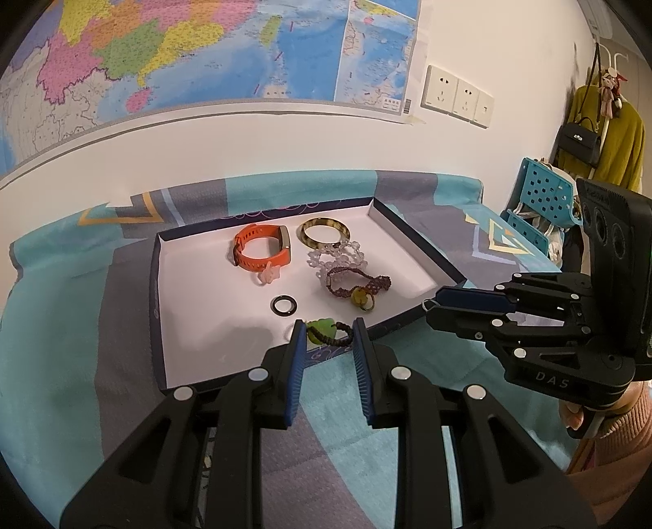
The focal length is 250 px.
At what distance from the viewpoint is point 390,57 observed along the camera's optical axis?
11.57 inches

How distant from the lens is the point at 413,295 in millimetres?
258

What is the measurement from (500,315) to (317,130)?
339 mm

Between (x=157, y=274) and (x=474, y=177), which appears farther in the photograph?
(x=474, y=177)

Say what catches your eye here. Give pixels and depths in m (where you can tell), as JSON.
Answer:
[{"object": "black ring", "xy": [284, 305]}, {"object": "tortoise bangle", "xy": [325, 233]}, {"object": "maroon braided bracelet", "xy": [359, 285]}, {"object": "map", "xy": [204, 53]}, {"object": "shallow box lid", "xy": [412, 240], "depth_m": 0.308}, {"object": "pink ring", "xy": [269, 277]}]

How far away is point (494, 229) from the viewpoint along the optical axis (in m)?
0.423

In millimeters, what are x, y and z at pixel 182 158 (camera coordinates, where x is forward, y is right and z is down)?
(277, -197, -141)

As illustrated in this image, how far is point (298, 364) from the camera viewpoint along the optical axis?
0.310 feet

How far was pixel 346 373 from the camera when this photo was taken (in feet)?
0.605

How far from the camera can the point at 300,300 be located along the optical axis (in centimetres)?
23.1

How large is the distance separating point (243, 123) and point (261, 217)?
13.9cm

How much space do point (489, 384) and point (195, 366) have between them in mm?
258

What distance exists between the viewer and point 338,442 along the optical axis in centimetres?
14.0

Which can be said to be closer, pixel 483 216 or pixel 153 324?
pixel 153 324

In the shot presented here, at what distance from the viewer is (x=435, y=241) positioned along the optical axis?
0.346 m

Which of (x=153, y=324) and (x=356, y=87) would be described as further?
(x=356, y=87)

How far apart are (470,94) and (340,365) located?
56.9 cm

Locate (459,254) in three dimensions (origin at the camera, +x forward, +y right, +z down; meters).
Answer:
(0.331, 0.192, -0.012)
